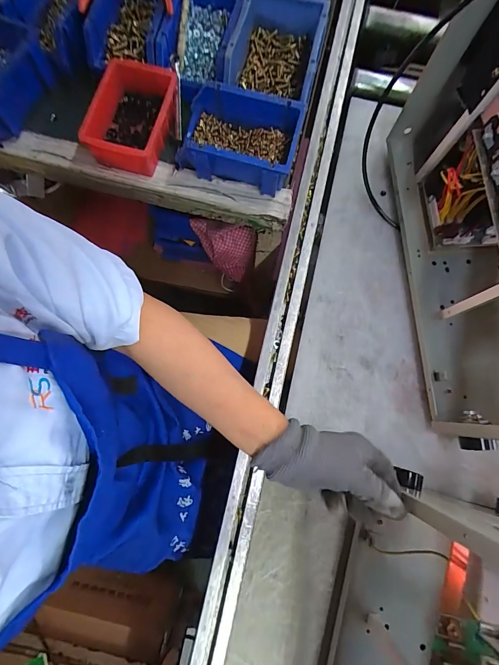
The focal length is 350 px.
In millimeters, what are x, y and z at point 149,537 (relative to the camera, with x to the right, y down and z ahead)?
(-143, 293, 497)

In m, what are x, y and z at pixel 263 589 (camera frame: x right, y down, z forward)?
(0.018, 0.316, 0.428)

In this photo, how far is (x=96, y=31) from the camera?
0.498 metres

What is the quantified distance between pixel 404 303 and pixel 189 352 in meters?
0.343

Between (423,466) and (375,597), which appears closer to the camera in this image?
(375,597)

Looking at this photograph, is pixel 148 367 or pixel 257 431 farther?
pixel 148 367

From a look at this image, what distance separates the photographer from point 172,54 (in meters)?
0.497

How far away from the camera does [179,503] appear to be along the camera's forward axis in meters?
0.537

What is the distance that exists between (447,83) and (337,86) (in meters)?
0.193

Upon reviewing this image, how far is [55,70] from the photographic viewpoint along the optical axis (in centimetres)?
54.0

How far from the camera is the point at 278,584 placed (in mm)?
429

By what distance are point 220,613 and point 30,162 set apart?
66.2cm

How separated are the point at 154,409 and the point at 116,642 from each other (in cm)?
66.5

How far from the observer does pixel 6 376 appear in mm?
215

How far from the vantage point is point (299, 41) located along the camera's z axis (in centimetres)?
53.6

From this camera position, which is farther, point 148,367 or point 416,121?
point 416,121

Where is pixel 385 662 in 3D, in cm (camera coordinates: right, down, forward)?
(15.5, 37.5, 39.5)

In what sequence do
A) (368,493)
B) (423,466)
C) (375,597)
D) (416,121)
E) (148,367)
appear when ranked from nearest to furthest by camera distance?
(368,493) < (148,367) < (375,597) < (423,466) < (416,121)

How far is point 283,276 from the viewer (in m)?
0.515

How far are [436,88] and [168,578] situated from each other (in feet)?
4.216

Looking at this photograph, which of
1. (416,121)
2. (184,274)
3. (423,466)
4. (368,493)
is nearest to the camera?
(368,493)

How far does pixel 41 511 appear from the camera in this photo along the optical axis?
0.749 ft

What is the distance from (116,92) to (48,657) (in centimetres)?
106.9
